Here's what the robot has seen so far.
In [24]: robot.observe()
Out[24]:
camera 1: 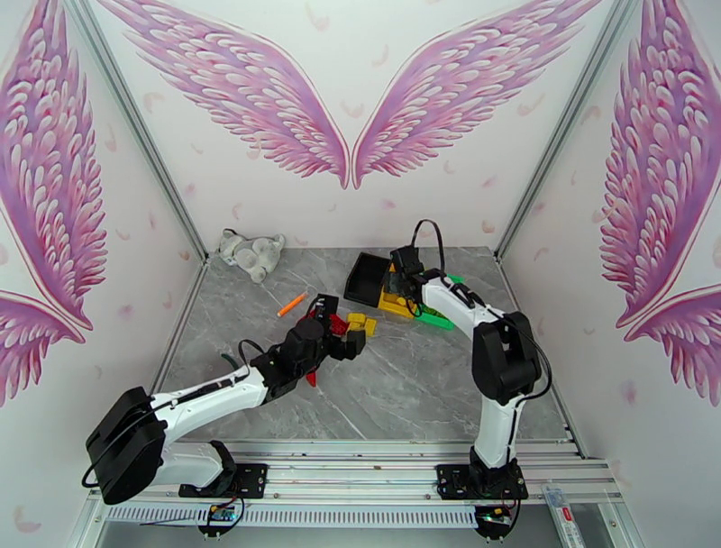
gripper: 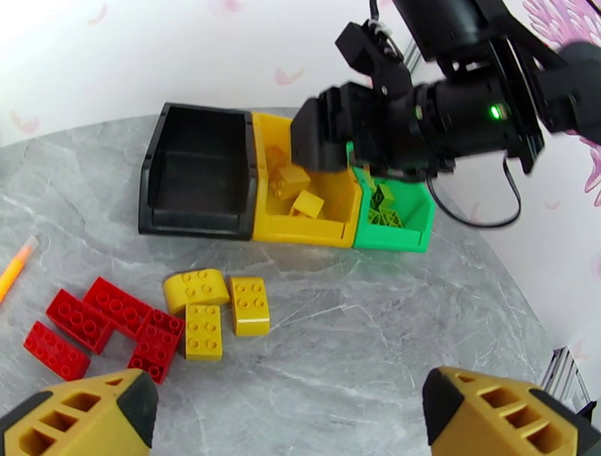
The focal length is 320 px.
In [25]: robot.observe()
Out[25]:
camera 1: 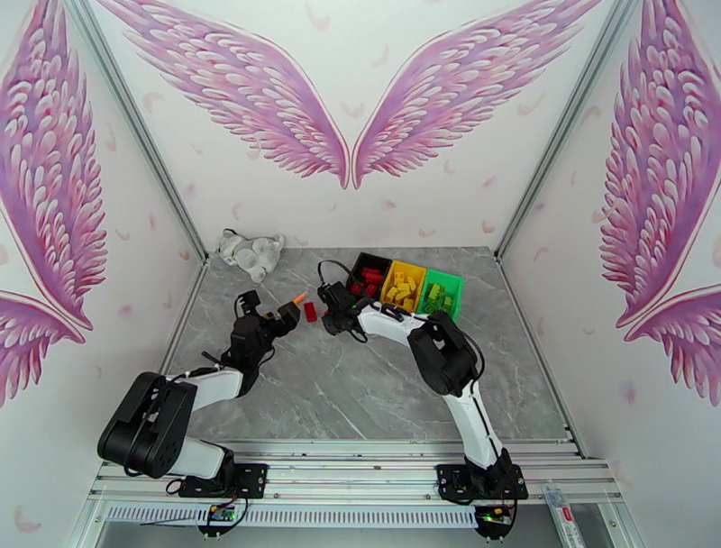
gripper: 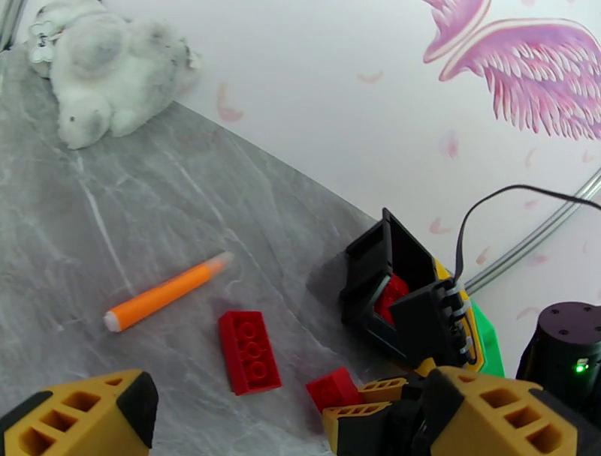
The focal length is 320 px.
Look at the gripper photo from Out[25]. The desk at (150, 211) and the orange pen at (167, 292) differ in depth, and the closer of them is the orange pen.
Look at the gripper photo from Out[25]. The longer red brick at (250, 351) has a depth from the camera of 23.0cm.
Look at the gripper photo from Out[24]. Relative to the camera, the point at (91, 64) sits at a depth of 34.0cm.
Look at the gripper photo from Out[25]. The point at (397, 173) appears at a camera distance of 51.8cm.
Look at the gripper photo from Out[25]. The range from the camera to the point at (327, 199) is 50.4cm.
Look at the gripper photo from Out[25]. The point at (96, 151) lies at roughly 25.6cm from the camera.
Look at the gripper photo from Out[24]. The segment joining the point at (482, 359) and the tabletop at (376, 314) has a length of 18.4cm.
